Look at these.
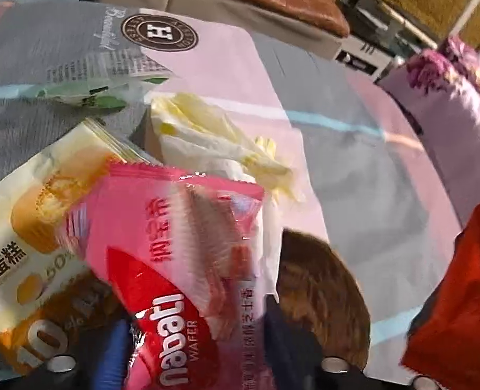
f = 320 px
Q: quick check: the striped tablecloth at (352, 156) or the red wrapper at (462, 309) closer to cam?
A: The red wrapper.
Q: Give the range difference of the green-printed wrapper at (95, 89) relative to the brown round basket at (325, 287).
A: -2.5 cm.
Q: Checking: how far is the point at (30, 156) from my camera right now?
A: 16.6 cm.
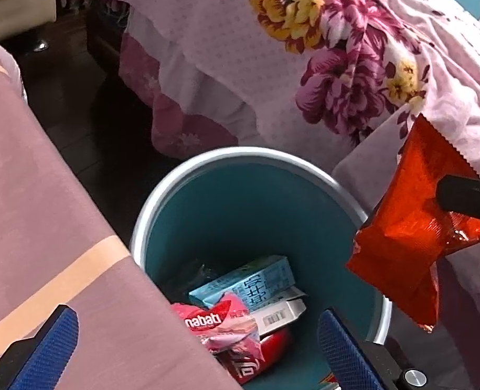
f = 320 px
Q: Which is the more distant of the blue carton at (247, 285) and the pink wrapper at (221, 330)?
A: The blue carton.
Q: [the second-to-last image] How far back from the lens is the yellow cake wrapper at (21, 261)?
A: 11.9 cm.
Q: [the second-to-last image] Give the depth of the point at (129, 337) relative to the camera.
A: 9.1 cm.
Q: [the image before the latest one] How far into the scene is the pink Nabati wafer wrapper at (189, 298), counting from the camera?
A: 10.1 cm.
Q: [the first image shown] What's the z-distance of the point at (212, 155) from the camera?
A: 16.6 cm.
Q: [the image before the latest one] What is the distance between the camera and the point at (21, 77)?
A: 19.9 cm.
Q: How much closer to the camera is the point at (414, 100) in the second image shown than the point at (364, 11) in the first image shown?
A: 125.4 cm.
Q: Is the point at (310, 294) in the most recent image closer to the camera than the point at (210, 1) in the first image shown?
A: Yes.
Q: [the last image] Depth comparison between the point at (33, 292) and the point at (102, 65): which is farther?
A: The point at (102, 65).
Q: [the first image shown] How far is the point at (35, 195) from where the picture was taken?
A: 14.0 cm.
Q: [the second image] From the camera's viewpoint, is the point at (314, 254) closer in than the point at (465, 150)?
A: No.
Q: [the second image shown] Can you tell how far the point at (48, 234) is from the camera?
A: 15.3 cm.
